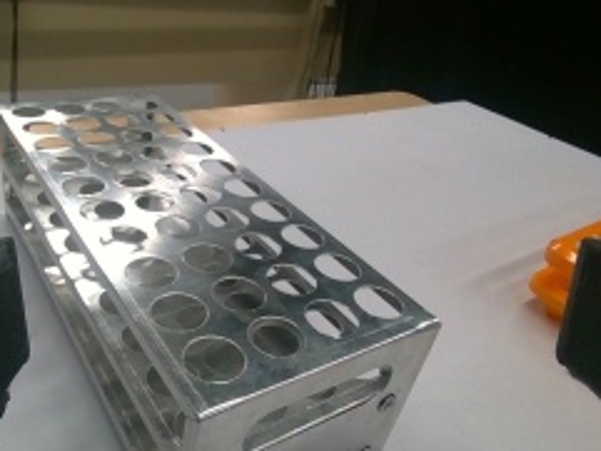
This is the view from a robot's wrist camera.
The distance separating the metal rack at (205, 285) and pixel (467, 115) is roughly 60.1 centimetres.
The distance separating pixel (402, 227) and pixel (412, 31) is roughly 131.3 centimetres.
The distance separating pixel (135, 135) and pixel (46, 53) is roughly 141.6 centimetres.
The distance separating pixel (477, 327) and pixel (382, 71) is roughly 141.4 centimetres.
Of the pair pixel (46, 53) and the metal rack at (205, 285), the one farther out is pixel (46, 53).
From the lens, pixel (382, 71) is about 164.2 centimetres away.
